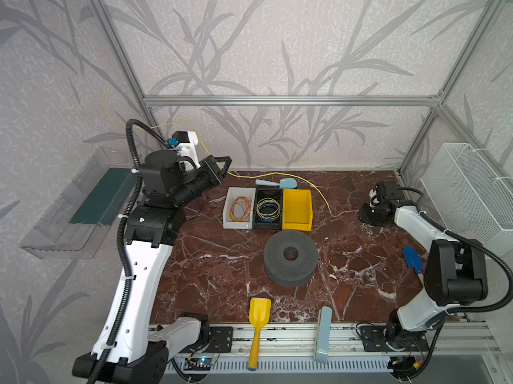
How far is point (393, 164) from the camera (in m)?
1.26
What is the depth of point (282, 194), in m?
1.04
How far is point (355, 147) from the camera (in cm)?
119.2
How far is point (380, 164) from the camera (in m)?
1.27
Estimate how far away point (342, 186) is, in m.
1.18
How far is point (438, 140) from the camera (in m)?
1.02
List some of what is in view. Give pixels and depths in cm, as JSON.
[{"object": "grey perforated cable spool", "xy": [305, 264], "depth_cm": 84.7}, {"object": "black storage bin", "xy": [273, 193], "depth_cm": 108.1}, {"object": "white storage bin", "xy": [239, 208], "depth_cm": 103.9}, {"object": "orange and red cable coil", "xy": [240, 210], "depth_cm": 101.3}, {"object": "aluminium frame rail", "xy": [427, 101], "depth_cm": 96.7}]
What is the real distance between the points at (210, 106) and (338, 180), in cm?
69.3
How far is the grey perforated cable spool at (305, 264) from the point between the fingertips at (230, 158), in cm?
46.9
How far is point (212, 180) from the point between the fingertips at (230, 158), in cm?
10.3
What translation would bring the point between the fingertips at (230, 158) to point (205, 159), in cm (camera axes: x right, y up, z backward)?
-3.2, -1.4, 10.2
